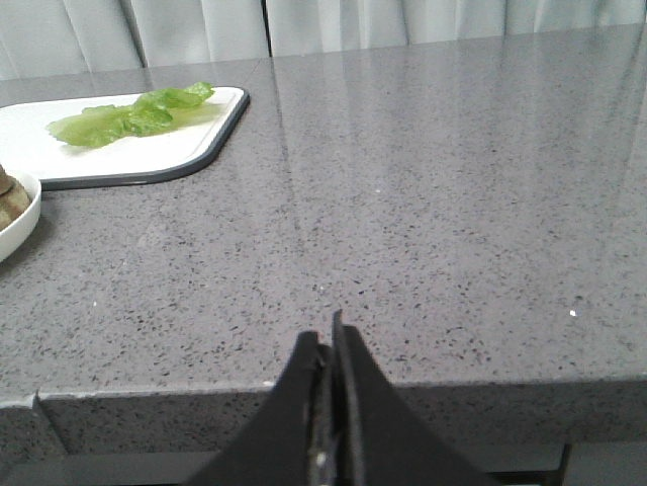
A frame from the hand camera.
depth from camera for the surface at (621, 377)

184 mm

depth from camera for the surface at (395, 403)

81 mm

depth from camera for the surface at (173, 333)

227 mm

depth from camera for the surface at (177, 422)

203 mm

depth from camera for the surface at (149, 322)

236 mm

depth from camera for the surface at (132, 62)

754 mm

